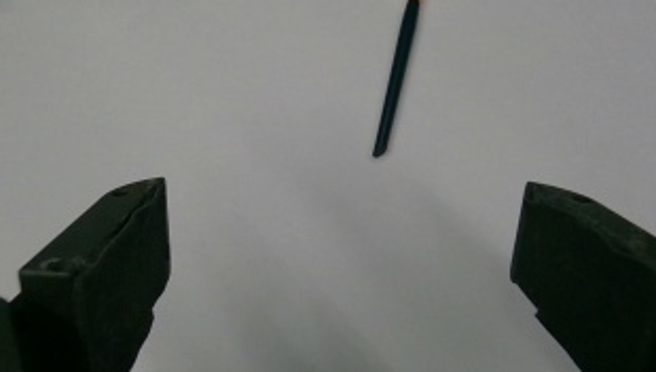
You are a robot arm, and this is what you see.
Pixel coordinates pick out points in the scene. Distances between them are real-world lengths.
Prompt: Pixel (13,174) from pixel (58,322), distance?
Response: About 15.4 centimetres

Prompt: Depth check: which is nearer the camera, pixel (58,322) or pixel (13,174)?
Response: Pixel (58,322)

Prompt: Depth of pixel (297,237) from the viewer?
Response: About 16.7 centimetres

